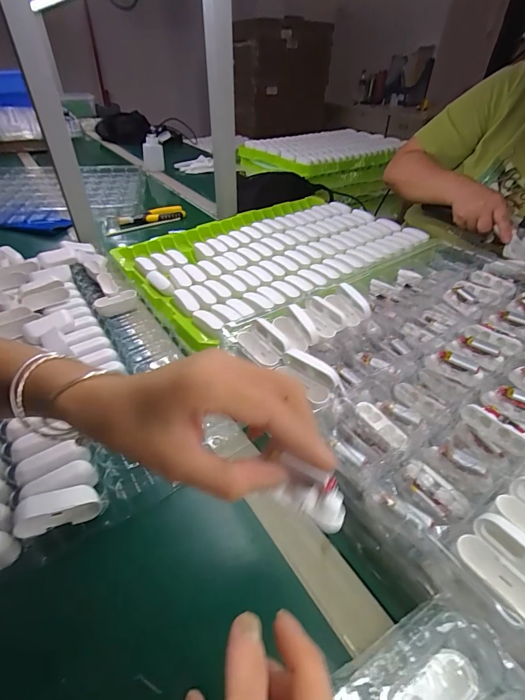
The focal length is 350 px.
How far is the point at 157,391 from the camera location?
184mm

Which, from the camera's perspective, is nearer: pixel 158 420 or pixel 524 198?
pixel 158 420

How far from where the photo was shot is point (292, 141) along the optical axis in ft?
4.34

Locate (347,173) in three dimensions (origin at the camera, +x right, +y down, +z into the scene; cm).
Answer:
(28.2, -58.4, 115.9)

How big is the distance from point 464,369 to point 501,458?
0.10 metres

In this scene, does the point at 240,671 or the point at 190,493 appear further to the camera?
the point at 190,493

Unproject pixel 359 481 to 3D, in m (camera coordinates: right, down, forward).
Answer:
(0.091, 0.123, 0.327)

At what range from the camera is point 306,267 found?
0.64 meters

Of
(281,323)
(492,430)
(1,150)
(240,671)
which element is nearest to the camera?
(240,671)

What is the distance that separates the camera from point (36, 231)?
2.730 ft

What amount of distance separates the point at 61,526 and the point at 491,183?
3.003 feet

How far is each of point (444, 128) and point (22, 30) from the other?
78.1cm

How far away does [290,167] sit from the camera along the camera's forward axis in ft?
3.70

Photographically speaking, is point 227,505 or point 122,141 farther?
point 122,141

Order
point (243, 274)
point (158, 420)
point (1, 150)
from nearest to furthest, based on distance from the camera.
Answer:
point (158, 420) < point (243, 274) < point (1, 150)

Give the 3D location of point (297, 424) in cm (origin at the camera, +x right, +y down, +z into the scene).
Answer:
(1.9, 3.9, 18.4)

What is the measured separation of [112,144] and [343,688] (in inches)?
75.15

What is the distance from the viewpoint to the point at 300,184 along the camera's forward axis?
958 mm

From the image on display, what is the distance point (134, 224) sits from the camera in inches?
35.38

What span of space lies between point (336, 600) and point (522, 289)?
472mm

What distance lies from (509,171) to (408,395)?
2.061ft

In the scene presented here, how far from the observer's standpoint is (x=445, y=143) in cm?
76.2

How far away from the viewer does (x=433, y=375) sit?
0.41 meters
